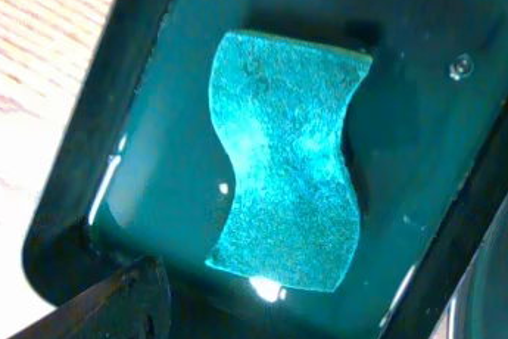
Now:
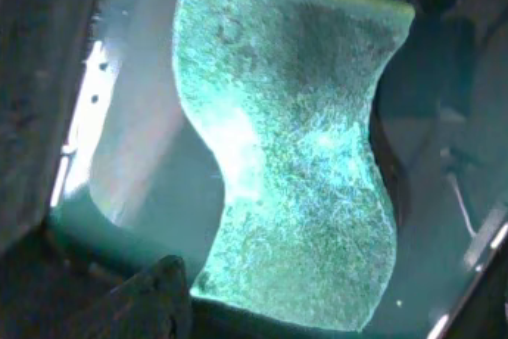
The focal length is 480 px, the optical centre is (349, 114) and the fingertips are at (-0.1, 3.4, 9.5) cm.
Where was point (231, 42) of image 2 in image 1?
[252, 73]
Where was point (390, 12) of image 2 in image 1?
[357, 57]
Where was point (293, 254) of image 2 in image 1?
[286, 227]
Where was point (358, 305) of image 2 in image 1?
[332, 270]
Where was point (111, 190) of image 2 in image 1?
[136, 197]
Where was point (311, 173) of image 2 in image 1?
[301, 168]
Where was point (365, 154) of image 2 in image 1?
[339, 157]
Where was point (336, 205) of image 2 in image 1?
[317, 193]
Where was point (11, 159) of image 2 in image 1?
[78, 159]
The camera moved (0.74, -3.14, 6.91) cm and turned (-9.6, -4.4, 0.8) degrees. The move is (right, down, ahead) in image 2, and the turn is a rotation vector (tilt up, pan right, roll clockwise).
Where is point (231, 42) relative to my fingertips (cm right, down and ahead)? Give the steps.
Same point in image 1: (252, 73)
Lens distortion: small
With the camera's turn undone = (252, 73) rotated by (9.6, 4.4, -0.8) degrees = (287, -8)
Parallax in x = 287 - 231 = 56 px
Pixels from centre = 287 - 349 = -62 px
Depth = (focal length * move right - pixels from centre * move ahead) / parallax = (480 * 0.74 - (-62) * 6.91) / 56 = (355.2 - (-428.42)) / 56 = 783.62 / 56 = 14.0 cm
Right of the camera = (x - centre x) * depth / focal length = (231 - 349) * 14.0 / 480 = -3.4 cm
Down from the camera = (y - centre y) * depth / focal length = (42 - 114) * 14.0 / 480 = -2.1 cm
From the fingertips = (right, down, depth) - fingertips = (-3.4, -2.1, 14.0) - (-0.1, 3.4, 9.5) = (-3.3, -5.5, 4.5) cm
If I closed now, would that point be between the fingertips? no
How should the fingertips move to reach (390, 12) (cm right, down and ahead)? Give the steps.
Same point in image 1: (357, 57)
Lens distortion: small
With the camera's turn undone = (357, 57) rotated by (9.6, 4.4, -0.8) degrees = (394, -28)
Parallax in y = -28 - 12 = -40 px
Pixels from centre = -28 - 114 = -142 px
Depth = (focal length * move down - pixels from centre * move ahead) / parallax = (480 * (-3.14) - (-142) * 6.91) / (-40) = (-1507.2 - (-981.22)) / (-40) = -525.98 / (-40) = 13.1 cm
Right of the camera = (x - centre x) * depth / focal length = (390 - 349) * 13.1 / 480 = 1.1 cm
Down from the camera = (y - centre y) * depth / focal length = (12 - 114) * 13.1 / 480 = -2.8 cm
From the fingertips = (right, down, depth) - fingertips = (1.1, -2.8, 13.1) - (-0.1, 3.4, 9.5) = (1.2, -6.2, 3.6) cm
If I closed now, would that point be between the fingertips? no
